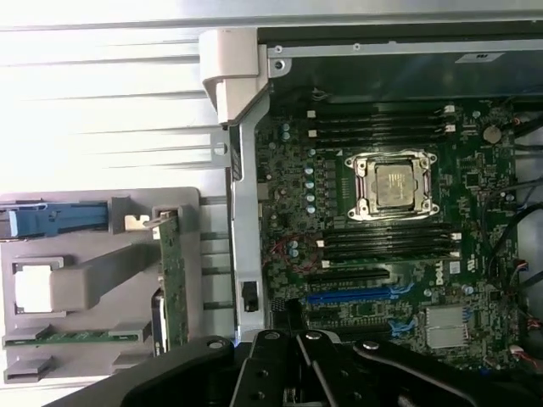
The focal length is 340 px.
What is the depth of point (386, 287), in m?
0.364
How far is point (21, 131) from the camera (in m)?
0.372
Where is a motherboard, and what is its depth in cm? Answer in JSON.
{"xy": [374, 191], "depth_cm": 35.9}
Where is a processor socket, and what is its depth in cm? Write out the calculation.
Position in the image: (393, 180)
Opposite edges: (357, 187), (430, 183)
Span in the image = √((430 - 357)² + (187 - 183)²) = 73 px
True span ≈ 8.1 cm
Depth = focal length × true span / span in the image = 340 × 8.1 / 73 = 37.7 cm
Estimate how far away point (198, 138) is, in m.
0.376
